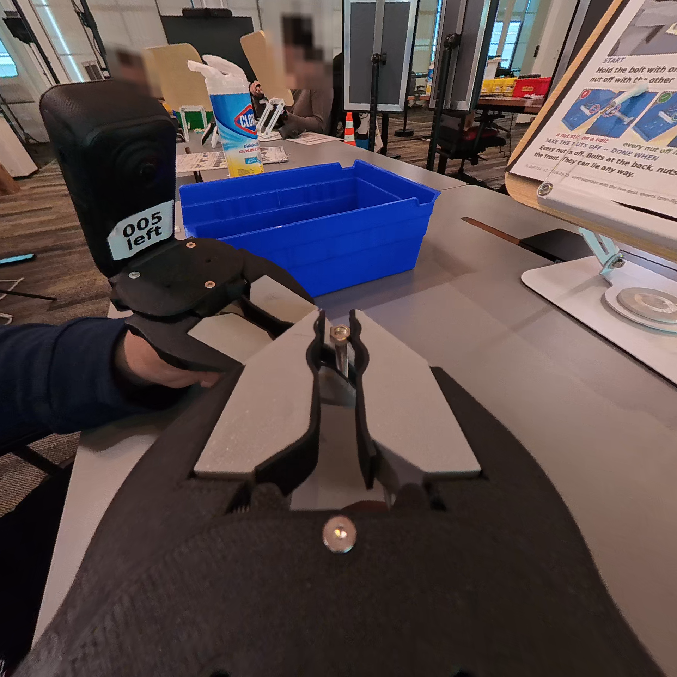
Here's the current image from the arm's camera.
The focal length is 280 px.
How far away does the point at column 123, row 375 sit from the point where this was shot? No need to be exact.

I'd say 22 centimeters.

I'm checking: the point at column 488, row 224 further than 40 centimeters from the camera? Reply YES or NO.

YES

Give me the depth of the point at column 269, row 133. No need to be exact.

Somewhere near 128 centimeters.

